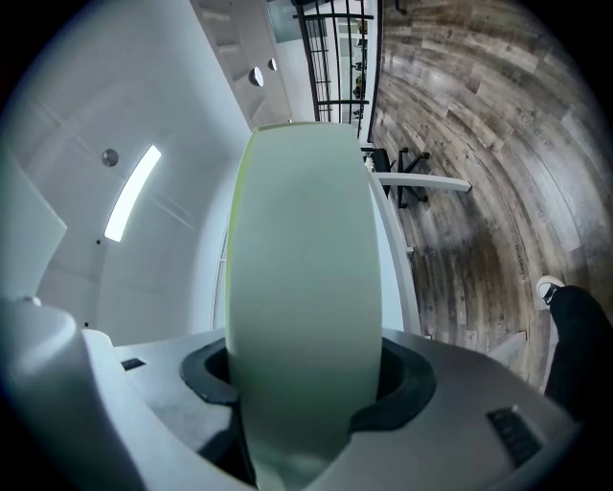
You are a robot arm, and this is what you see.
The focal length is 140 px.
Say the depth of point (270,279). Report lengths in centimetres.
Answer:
Roughly 7.7 centimetres.
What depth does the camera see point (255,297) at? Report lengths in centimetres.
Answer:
7.6 centimetres from the camera.
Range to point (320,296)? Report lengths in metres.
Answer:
Depth: 0.075 metres.
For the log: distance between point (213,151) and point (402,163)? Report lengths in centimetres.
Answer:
About 320.3 centimetres, straight-line.
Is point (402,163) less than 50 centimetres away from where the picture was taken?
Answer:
no
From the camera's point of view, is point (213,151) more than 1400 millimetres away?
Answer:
yes
